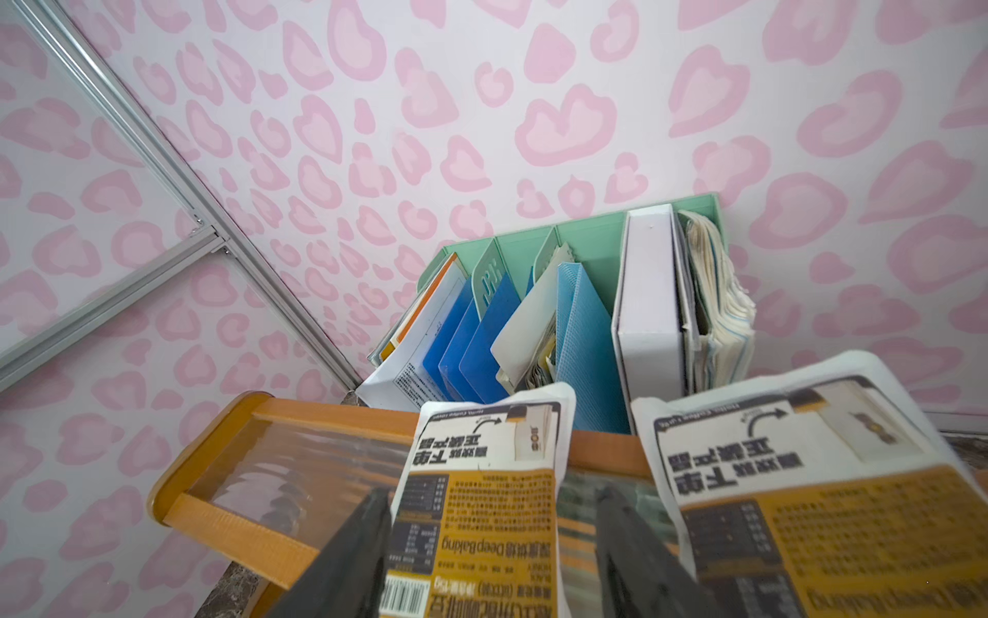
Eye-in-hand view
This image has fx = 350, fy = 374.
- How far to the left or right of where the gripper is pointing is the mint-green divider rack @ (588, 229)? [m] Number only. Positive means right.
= 0.109
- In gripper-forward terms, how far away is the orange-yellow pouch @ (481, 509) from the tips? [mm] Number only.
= 38
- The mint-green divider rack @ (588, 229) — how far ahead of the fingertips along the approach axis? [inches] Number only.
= 13.1
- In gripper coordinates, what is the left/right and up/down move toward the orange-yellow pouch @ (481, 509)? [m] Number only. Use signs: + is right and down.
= -0.005, 0.054
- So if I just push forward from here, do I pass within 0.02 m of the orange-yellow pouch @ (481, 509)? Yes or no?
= no
